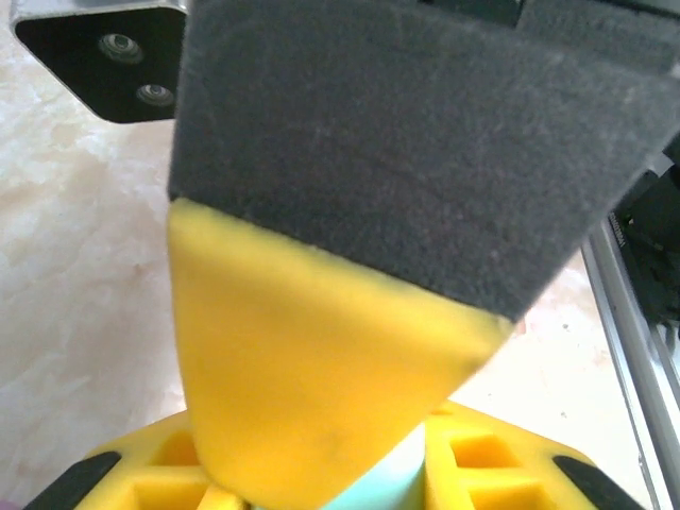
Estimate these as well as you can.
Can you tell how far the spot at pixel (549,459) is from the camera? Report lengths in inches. 2.4 inches.
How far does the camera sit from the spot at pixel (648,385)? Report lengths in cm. 30.1 centimetres.
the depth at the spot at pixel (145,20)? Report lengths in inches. 3.5 inches.
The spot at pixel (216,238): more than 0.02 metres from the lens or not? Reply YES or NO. YES.
